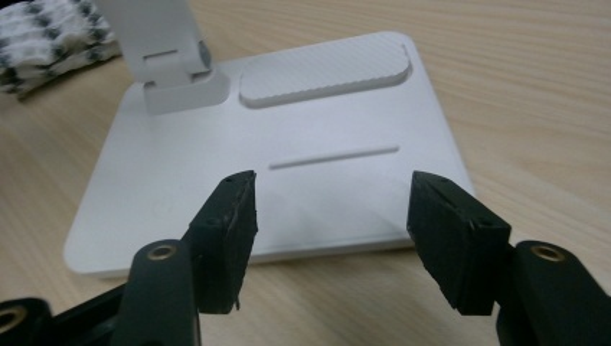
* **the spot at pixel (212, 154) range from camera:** 16.1cm
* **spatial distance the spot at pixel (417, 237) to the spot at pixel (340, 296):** 4.3cm
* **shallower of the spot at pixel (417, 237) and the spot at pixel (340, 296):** The spot at pixel (417, 237)
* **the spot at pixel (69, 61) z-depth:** 23.8cm
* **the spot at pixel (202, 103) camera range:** 18.2cm
